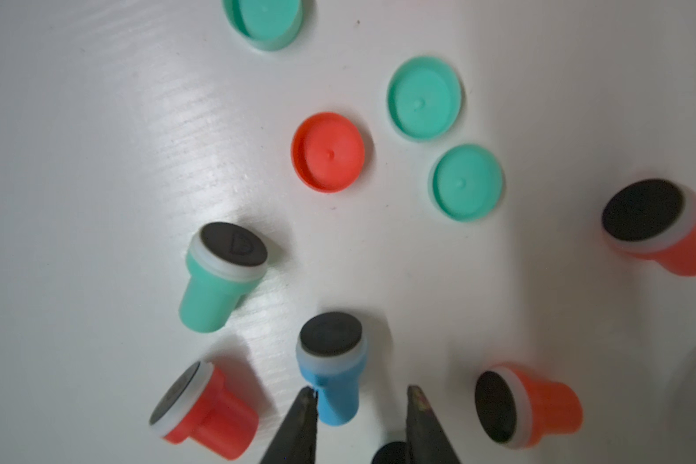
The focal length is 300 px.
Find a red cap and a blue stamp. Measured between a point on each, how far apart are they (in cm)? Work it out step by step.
Red cap: at (327, 152), depth ≈ 11.2 cm
Blue stamp: at (329, 368), depth ≈ 10.3 cm
Gap across the image ≈ 7.2 cm
Depth gap = 11.2 - 10.3 = 0.9 cm
Straight-line distance = √(gap across the image² + depth gap²) = √(7.2² + 0.9²) = 7.3 cm
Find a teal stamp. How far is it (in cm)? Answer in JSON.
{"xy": [223, 278], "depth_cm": 9.6}
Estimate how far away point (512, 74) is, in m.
0.11
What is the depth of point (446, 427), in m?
0.13
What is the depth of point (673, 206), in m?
0.10
